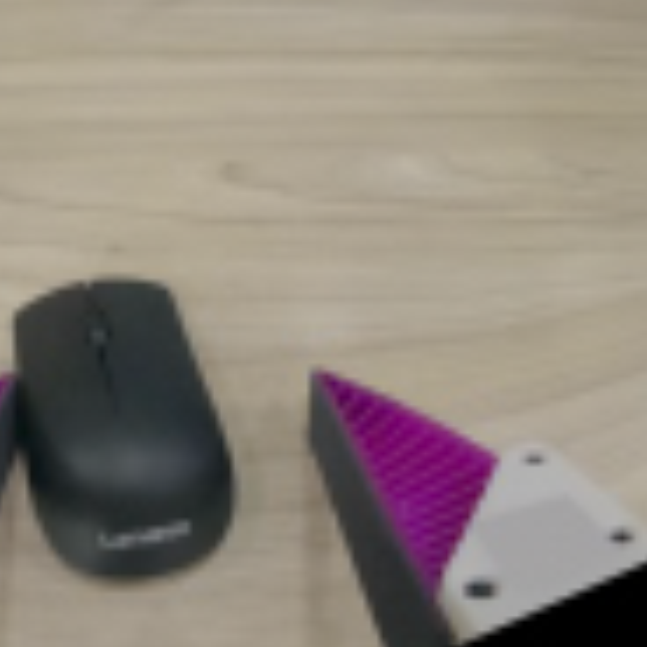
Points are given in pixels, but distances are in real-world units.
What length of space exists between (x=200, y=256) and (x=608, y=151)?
0.826 ft

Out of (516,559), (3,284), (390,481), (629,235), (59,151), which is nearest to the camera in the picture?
(516,559)

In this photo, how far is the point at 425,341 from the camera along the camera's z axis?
243mm

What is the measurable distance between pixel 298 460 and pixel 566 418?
111 millimetres

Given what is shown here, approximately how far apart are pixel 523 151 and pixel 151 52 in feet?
0.702

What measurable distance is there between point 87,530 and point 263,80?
0.245 meters

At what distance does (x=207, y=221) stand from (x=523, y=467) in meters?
0.179

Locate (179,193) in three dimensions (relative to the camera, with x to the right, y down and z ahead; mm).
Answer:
(-62, -56, 256)

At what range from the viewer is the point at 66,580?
17.0 cm

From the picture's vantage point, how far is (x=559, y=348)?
0.833 feet

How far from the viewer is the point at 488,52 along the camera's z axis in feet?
1.193

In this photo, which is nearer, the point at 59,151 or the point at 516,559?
the point at 516,559

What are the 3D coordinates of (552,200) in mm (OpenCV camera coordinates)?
(121, -55, 300)

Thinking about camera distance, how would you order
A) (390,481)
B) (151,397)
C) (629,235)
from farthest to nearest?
(629,235) > (151,397) > (390,481)

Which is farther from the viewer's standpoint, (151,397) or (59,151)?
(59,151)

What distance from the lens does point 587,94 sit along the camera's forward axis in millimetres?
362

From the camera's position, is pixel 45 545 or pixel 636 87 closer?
pixel 45 545

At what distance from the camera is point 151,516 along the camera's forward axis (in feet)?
0.490

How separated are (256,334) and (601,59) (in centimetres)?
34.0

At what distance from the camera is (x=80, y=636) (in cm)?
16.2

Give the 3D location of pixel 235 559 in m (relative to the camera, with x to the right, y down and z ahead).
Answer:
(-0.023, 0.077, 0.187)

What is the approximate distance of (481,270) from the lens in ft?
0.877

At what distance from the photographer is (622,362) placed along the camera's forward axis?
0.257 m
